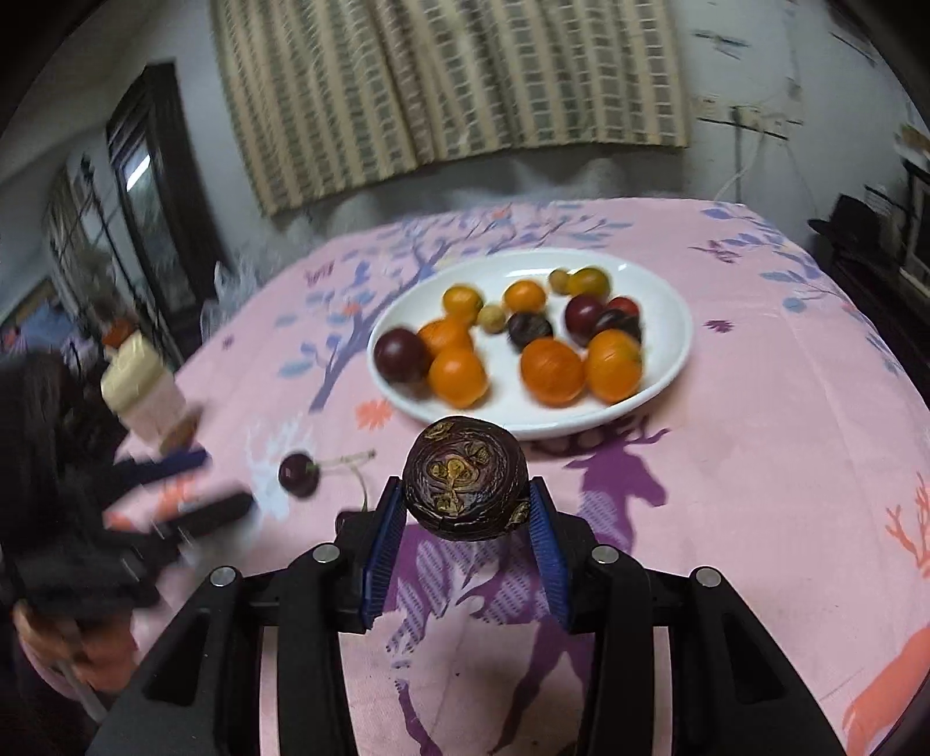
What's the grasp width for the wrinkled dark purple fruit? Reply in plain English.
Around 1.7 inches across.
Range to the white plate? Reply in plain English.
It's about 7.9 inches away.
